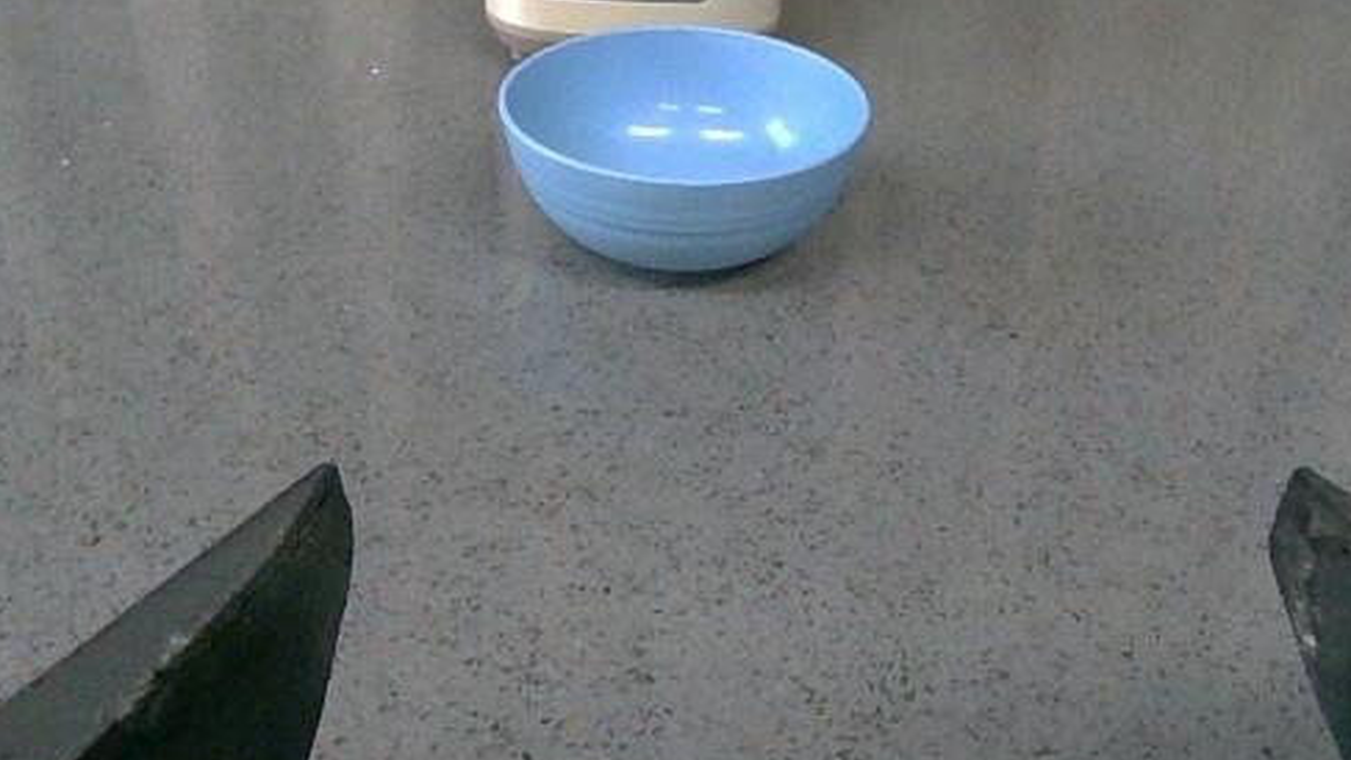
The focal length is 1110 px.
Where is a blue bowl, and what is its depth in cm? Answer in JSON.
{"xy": [686, 145], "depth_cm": 46.1}
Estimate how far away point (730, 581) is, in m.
0.283
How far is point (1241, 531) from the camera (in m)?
0.304
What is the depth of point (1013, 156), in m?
0.496
